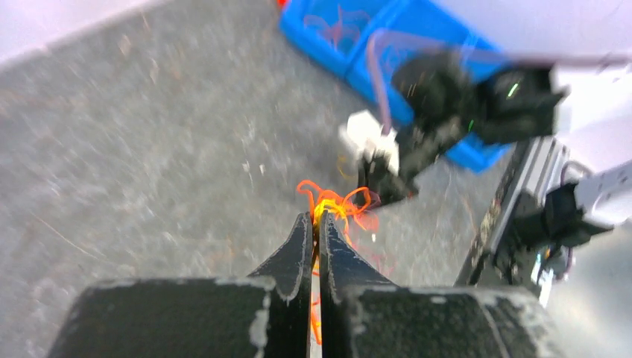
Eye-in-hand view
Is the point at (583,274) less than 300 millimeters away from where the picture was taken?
No
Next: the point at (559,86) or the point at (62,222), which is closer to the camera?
The point at (559,86)
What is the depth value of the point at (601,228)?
459 millimeters
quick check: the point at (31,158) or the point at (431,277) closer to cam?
The point at (31,158)
